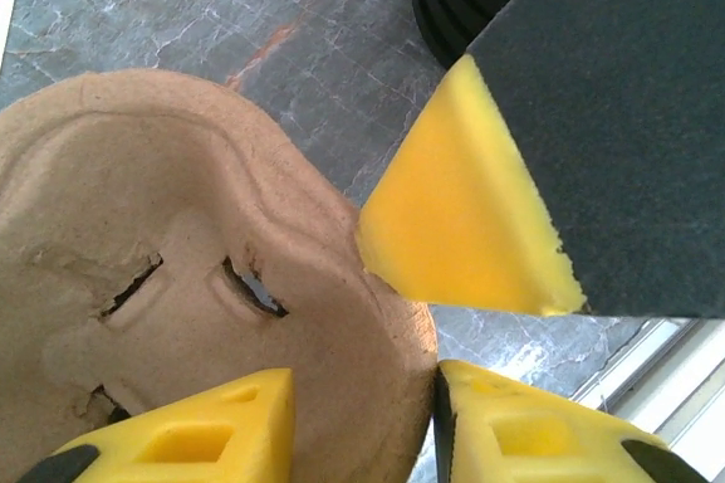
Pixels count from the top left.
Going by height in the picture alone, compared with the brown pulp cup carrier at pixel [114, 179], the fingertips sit lower.
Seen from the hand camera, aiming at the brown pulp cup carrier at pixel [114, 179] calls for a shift up.
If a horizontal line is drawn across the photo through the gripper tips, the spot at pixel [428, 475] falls below it.
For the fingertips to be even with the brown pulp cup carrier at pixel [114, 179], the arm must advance 19 mm.
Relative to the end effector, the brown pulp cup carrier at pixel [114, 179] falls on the left.
